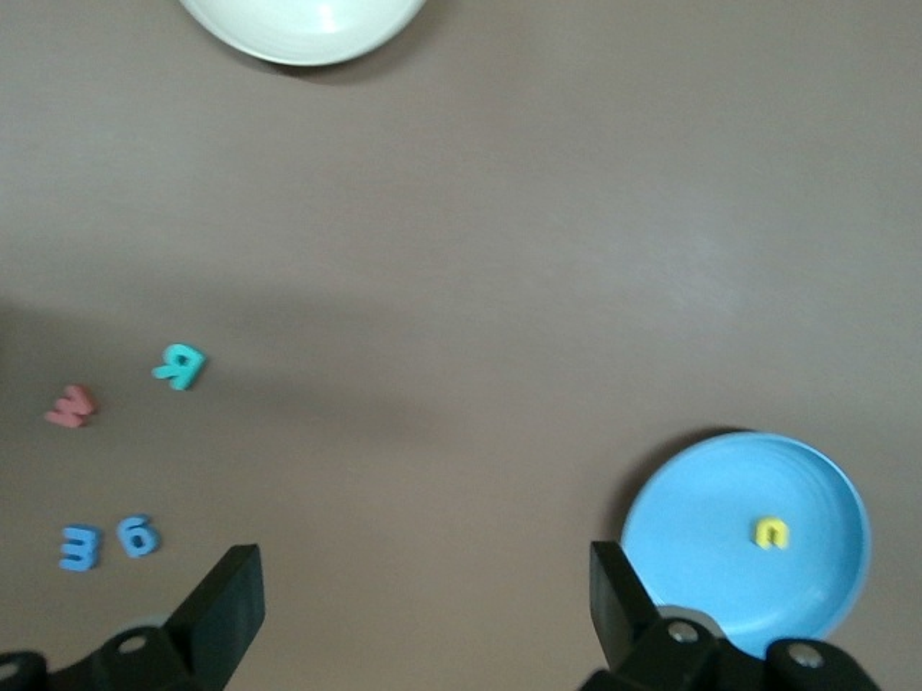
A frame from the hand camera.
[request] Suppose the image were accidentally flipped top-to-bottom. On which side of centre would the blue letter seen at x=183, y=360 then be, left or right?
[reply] Left
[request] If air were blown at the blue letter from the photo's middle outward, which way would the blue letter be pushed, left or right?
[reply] Left
